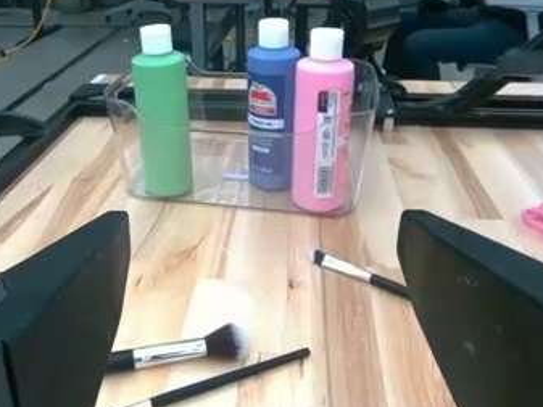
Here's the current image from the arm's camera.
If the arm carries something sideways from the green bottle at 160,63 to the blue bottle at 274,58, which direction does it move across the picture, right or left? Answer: right
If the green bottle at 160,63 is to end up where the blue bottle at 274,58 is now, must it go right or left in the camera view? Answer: right
